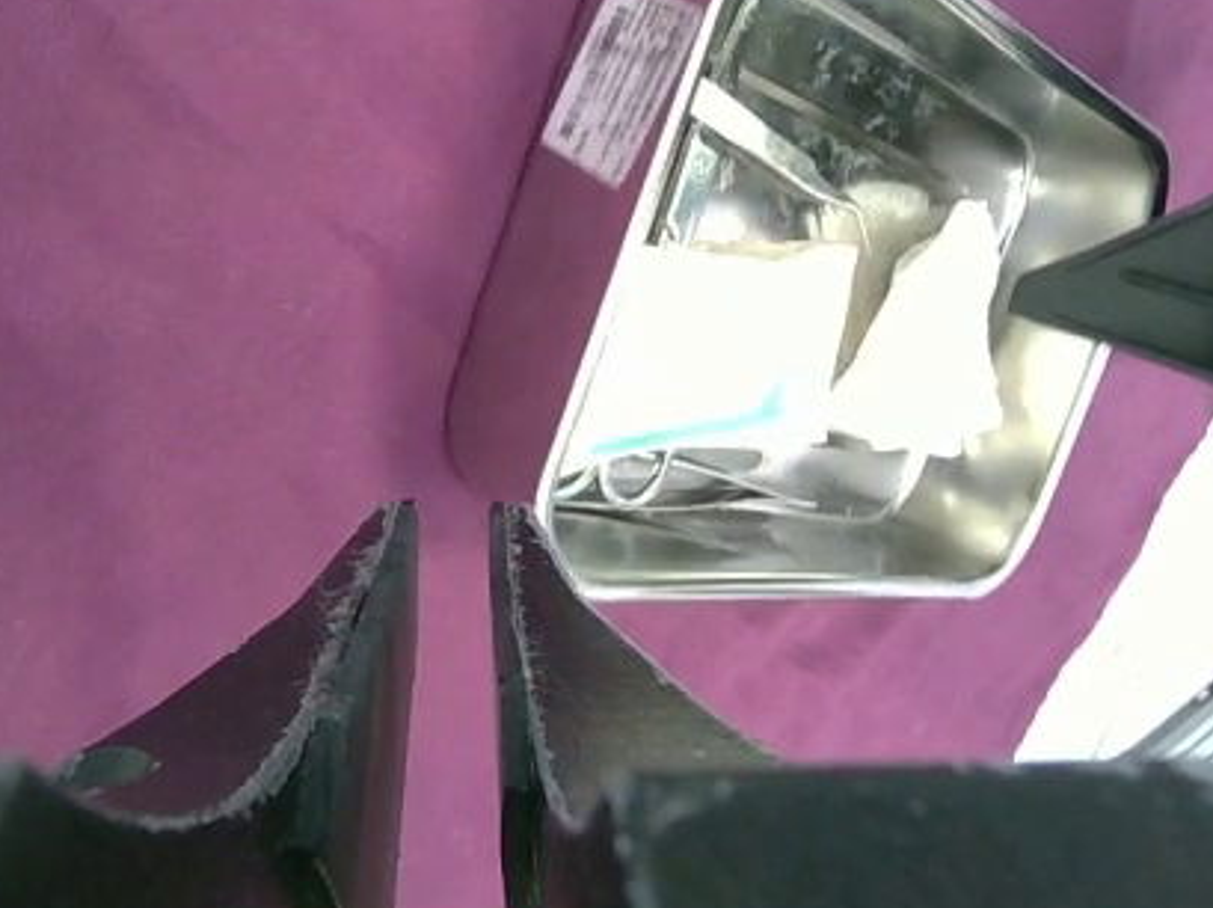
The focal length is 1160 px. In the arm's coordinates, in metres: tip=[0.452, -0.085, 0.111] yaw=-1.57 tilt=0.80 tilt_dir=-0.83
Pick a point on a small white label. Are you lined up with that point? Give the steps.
Small white label: at (630, 60)
Where the gripper would land if lowered vertically: (175, 319)
Gap right in the image ≈ 0.092 m
Gap up in the image ≈ 0.044 m
Image right, in the arm's axes = (cos(yaw), sin(yaw)) = (cos(-1.57), sin(-1.57)) = (0.001, -1.000)
Image up, in the arm's axes = (-sin(yaw), cos(yaw)) = (1.000, 0.001)
Move = gap right · image right + gap up · image up = 0.092 · (0.001, -1.000) + 0.044 · (1.000, 0.001) = (0.044, -0.092) m
Target = tip + move = (0.452, -0.085) + (0.044, -0.092) = (0.496, -0.177) m
Length of the move = √(0.044² + (-0.092)²) = 0.102 m
Lined up (within 0.02 m)? 0.102 ≥ 0.02, so no
